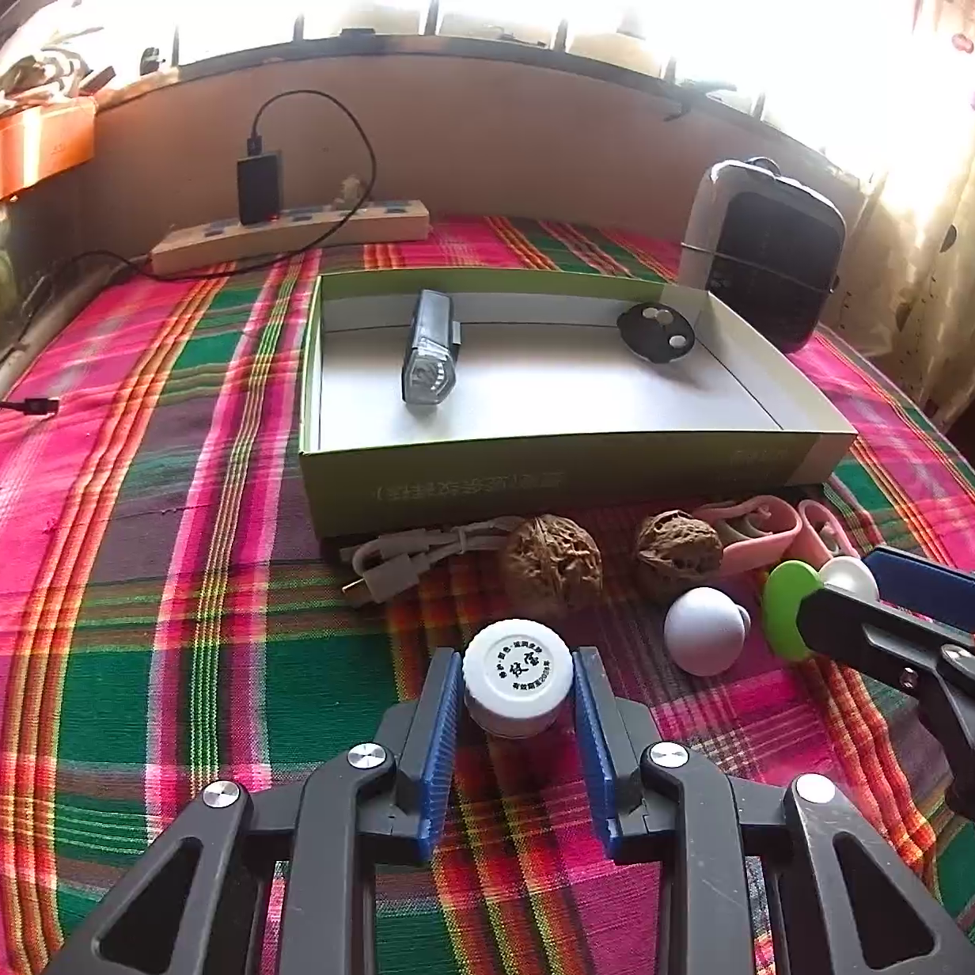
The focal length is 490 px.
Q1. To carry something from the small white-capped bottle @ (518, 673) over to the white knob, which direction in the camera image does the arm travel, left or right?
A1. Right.

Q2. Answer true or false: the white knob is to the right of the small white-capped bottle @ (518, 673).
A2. True.

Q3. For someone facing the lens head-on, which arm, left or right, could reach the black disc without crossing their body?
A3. Left.

